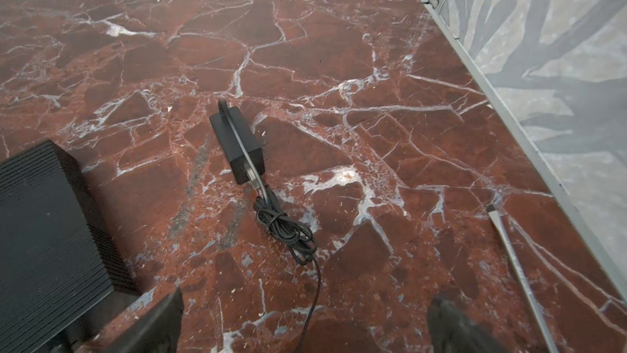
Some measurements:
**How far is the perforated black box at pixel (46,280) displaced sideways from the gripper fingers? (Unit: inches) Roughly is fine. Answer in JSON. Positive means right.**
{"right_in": -6}

